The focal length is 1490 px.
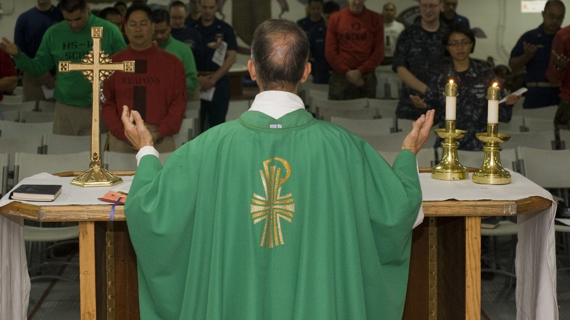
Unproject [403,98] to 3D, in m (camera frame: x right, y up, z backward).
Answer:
(1.00, 0.52, -12.55)

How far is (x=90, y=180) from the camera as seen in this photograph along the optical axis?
6.25m

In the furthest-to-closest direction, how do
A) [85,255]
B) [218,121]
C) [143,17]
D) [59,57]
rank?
[218,121] → [59,57] → [143,17] → [85,255]

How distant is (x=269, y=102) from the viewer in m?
4.77

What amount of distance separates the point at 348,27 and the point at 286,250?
10240 mm

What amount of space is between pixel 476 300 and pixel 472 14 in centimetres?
1997

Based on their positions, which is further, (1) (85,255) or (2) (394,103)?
(2) (394,103)

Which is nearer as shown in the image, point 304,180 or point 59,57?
point 304,180

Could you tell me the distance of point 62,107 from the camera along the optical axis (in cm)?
1184

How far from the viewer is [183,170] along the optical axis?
4.74 metres

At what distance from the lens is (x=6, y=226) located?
5934mm

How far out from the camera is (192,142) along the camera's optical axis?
4801 millimetres

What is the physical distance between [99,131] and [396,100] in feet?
32.1

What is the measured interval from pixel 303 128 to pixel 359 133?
6810 mm

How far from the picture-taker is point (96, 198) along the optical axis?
574cm

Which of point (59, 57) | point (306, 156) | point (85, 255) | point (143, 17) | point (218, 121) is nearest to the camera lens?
point (306, 156)

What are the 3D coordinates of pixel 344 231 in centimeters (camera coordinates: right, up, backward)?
(19, -23, -473)

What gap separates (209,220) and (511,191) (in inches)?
64.7

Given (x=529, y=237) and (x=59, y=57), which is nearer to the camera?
(x=529, y=237)

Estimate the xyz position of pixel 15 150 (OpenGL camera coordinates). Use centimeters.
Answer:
(-186, 6, -1027)

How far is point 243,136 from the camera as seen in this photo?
4.74 metres

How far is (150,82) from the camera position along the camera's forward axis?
9727 millimetres

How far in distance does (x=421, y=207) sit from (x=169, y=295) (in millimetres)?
938
